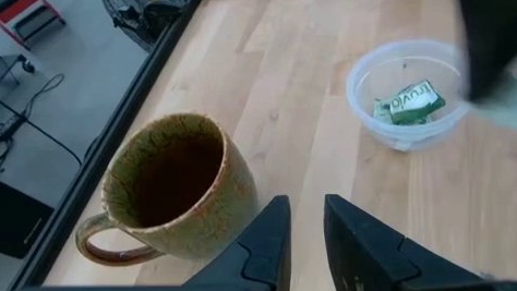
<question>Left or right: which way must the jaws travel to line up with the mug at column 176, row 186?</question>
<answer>Left.</answer>
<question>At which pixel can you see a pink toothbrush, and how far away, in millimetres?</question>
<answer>Not visible.</answer>
